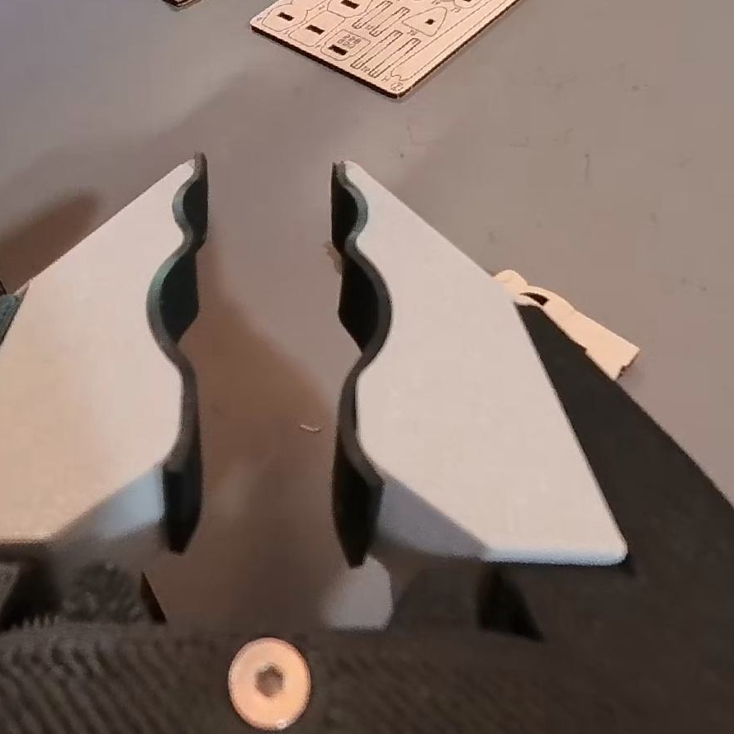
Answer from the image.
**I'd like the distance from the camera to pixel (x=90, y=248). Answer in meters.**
0.097 meters

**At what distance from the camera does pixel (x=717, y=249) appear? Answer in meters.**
0.202 meters

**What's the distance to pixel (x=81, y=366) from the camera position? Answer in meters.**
0.080 meters

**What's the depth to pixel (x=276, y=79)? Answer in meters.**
0.255 meters

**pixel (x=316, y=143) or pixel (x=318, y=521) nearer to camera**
pixel (x=318, y=521)

